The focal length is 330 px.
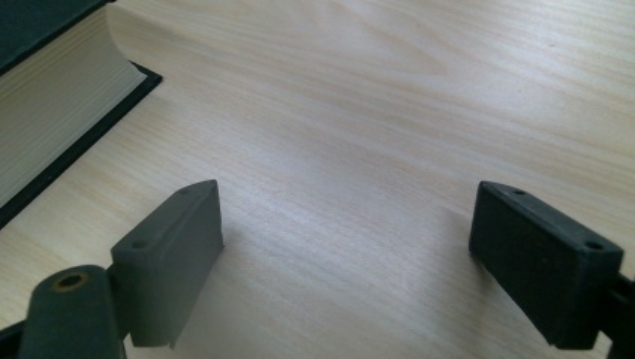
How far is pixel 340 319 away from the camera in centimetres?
9.4

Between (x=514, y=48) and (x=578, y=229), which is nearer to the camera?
(x=578, y=229)

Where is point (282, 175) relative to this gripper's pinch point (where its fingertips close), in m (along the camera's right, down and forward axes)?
(-0.021, -0.008, 0.004)

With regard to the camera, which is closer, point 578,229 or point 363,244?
point 578,229

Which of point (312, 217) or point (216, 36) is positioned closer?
point (312, 217)

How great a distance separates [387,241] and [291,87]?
0.241ft

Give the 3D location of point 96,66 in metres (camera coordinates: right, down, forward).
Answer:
(-0.078, -0.040, 0.114)

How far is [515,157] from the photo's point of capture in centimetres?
11.9

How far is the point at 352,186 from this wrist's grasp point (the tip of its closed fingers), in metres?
0.006

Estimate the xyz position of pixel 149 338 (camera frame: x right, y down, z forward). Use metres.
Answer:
(-0.033, 0.031, 0.063)

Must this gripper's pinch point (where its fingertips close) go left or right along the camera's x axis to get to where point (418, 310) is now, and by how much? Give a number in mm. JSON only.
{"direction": "right", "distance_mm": 21}

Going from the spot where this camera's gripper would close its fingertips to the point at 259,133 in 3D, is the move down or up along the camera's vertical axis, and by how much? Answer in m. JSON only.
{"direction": "up", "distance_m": 0.024}

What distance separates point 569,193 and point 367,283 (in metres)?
0.078

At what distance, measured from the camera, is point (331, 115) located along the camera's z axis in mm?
128

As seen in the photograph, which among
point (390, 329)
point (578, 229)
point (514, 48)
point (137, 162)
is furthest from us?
point (514, 48)

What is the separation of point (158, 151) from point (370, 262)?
0.283ft

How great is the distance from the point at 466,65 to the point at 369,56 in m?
0.042

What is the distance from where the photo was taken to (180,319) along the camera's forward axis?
0.068m

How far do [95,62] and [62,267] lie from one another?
70 mm

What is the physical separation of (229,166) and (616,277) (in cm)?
10.6

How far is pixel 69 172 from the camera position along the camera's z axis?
0.117 m

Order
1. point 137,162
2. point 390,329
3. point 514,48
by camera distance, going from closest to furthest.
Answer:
point 390,329 → point 137,162 → point 514,48

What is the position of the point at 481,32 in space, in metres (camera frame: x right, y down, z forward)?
(0.077, -0.068, 0.150)

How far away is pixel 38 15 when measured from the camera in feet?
0.321

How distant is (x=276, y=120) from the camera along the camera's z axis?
5.01 inches

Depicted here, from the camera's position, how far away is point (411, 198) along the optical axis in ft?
0.367

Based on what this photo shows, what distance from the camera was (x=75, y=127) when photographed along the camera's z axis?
11.8 centimetres
